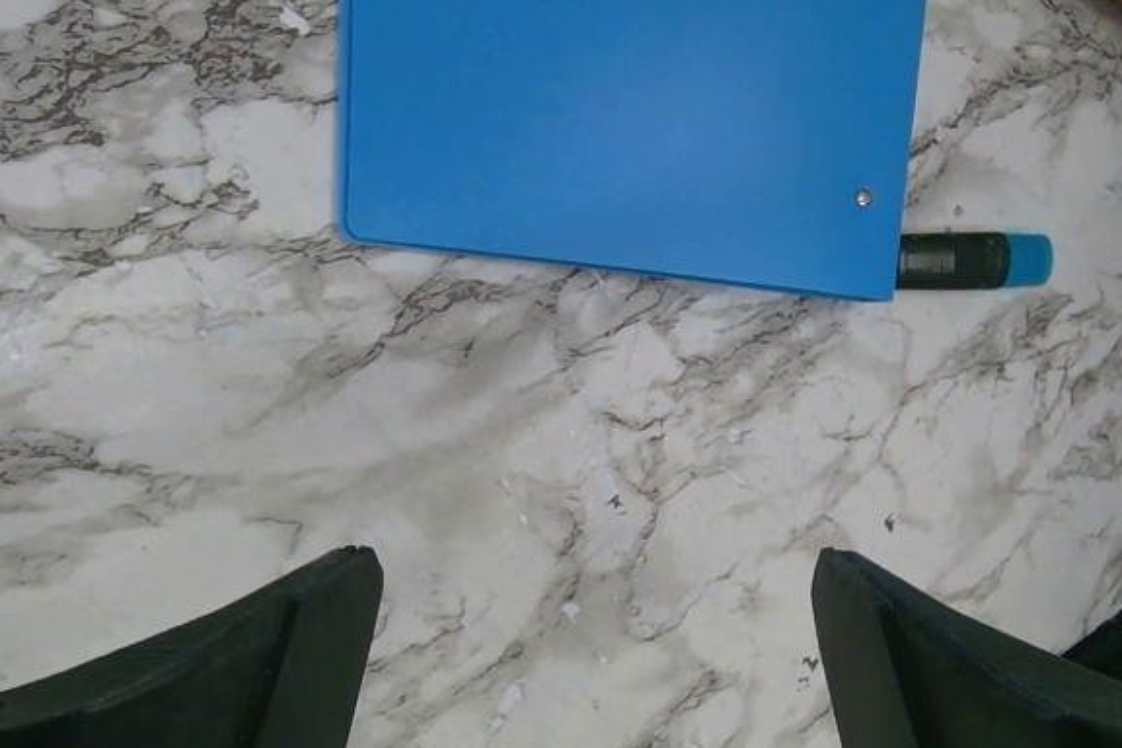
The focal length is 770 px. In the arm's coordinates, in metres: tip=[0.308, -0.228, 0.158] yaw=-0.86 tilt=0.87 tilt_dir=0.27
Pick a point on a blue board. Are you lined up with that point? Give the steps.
Blue board: pixel (673, 135)
Spot straight below the gripper: (430, 484)
Error right in the image ≈ 0.088 m
Error up in the image ≈ 0.129 m
Image right, in the arm's axes = (cos(yaw), sin(yaw)) = (cos(-0.86), sin(-0.86)) = (0.652, -0.758)
Image up, in the arm's axes = (-sin(yaw), cos(yaw)) = (0.758, 0.652)
Move = error right × image right + error up × image up = 0.088 × (0.652, -0.758) + 0.129 × (0.758, 0.652) = (0.155, 0.017) m
Target = tip + move = (0.308, -0.228) + (0.155, 0.017) = (0.463, -0.211) m
Distance to move = √(0.155² + 0.017²) = 0.156 m
Lined up (within 0.02 m)? 0.156 ≥ 0.02, so no
